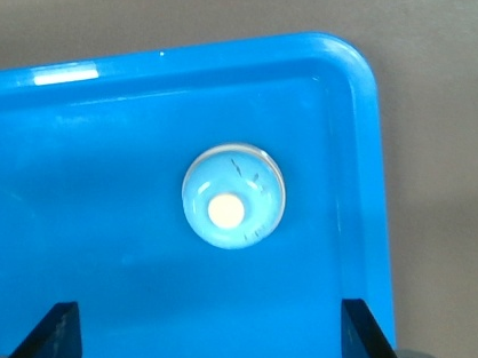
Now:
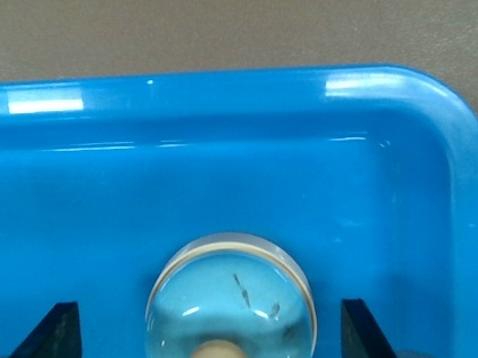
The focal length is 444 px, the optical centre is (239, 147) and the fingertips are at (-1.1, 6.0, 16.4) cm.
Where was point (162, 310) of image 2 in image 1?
[193, 181]
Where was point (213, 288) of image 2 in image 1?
[220, 167]
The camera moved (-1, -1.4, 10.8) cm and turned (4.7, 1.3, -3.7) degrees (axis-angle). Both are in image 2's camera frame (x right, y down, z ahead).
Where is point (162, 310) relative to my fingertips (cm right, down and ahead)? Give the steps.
Match in image 1: (193, 181)
Lens distortion: small
Without the rotation = (193, 181) rotated by (-4.7, -1.3, 3.7) degrees = (179, 215)
Disparity in y = 215 − 310 = -95 px
Pixels from centre = 215 − 147 = 68 px
Depth = (focal length × move down − pixels from centre × move ahead) ÷ disparity = (444 × (-1.4) − 68 × 10.8) ÷ (-95) = (-621.6 − 734.4) ÷ (-95) = -1356 ÷ (-95) = 14.3 cm
Right of the camera = (x − centre x) × depth ÷ focal length = (162 − 239) × 14.3 ÷ 444 = -2.5 cm
Down from the camera = (y − centre y) × depth ÷ focal length = (310 − 147) × 14.3 ÷ 444 = 5.2 cm
From the fingertips = (right, down, depth) − fingertips = (-2.5, 5.2, 14.3) − (-1.1, 6.0, 16.4) = (-1.4, -0.8, -2.1) cm
Between the fingers? yes
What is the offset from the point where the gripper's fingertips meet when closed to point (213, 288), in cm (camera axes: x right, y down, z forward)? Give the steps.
Match in image 1: (220, 167)
Lens distortion: small
Without the rotation = (220, 167) rotated by (-4.7, -1.3, 3.7) degrees = (207, 202)
Disparity in y = 202 − 288 = -86 px
Pixels from centre = 202 − 147 = 55 px
Depth = (focal length × move down − pixels from centre × move ahead) ÷ disparity = (444 × (-1.4) − 55 × 10.8) ÷ (-86) = (-621.6 − 594) ÷ (-86) = -1215.6 ÷ (-86) = 14.1 cm
Right of the camera = (x − centre x) × depth ÷ focal length = (213 − 239) × 14.1 ÷ 444 = -0.8 cm
Down from the camera = (y − centre y) × depth ÷ focal length = (288 − 147) × 14.1 ÷ 444 = 4.5 cm
From the fingertips = (right, down, depth) − fingertips = (-0.8, 4.5, 14.1) − (-1.1, 6.0, 16.4) = (0.3, -1.5, -2.3) cm
Between the fingers? maybe
